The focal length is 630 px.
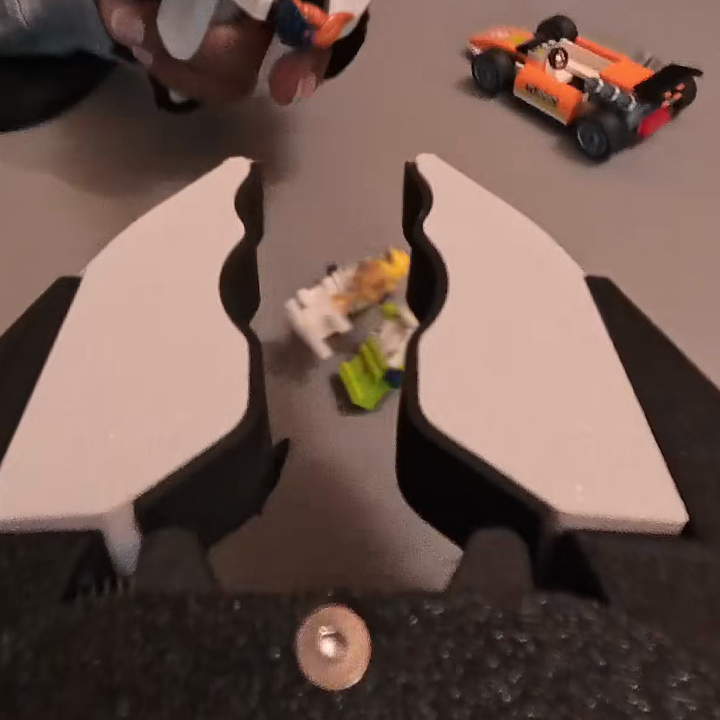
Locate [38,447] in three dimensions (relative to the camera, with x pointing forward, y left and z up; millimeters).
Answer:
(72, 35, -9)

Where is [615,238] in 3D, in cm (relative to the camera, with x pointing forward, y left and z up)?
(23.6, -9.6, 4.8)

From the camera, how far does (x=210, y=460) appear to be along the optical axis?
72 millimetres

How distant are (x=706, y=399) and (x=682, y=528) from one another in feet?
0.061

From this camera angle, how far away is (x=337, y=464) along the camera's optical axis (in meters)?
0.201

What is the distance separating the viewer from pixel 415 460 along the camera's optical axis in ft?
0.257

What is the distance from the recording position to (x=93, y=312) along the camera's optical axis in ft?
0.284

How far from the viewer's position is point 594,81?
9.70 inches

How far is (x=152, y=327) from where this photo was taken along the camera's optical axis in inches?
3.34

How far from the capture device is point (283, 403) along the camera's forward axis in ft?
0.696

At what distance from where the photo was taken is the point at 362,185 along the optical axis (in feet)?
0.858

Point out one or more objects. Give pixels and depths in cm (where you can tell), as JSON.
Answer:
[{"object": "orange lego car", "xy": [581, 85]}, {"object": "grey table", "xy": [719, 267], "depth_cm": 22.5}]
